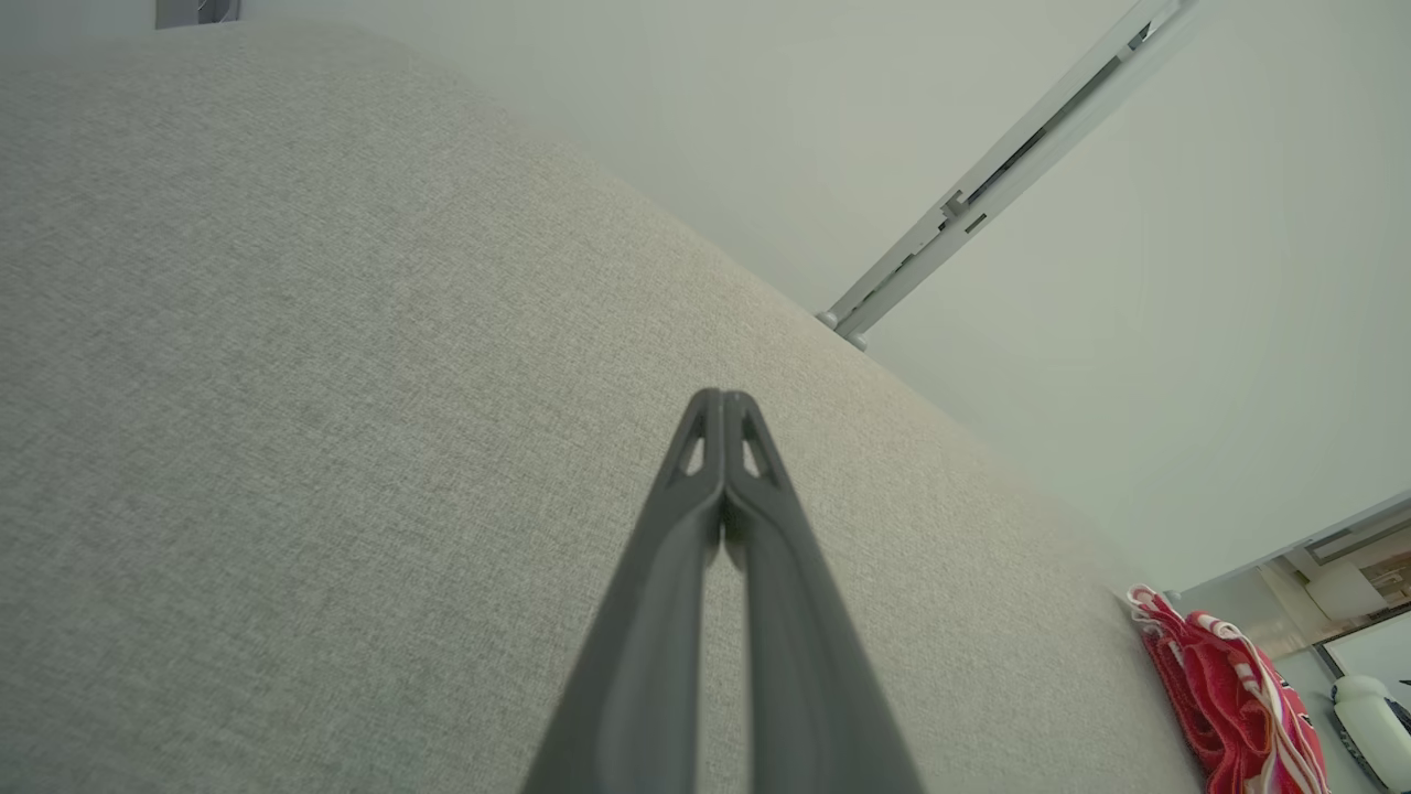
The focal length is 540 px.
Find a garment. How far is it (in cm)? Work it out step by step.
Location: (1224, 696)
Opposite edges: (1177, 713), (1276, 671)
Span in pixels = √((1276 - 1177)² + (713 - 671)²) = 108 px
Actual span ≈ 8.0 cm
Distance = focal length × actual span / span in pixels = 540 × 8.0 / 108 = 40.0 cm
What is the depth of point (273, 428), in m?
0.174
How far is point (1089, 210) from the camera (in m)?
0.748
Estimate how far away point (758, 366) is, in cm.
36.2
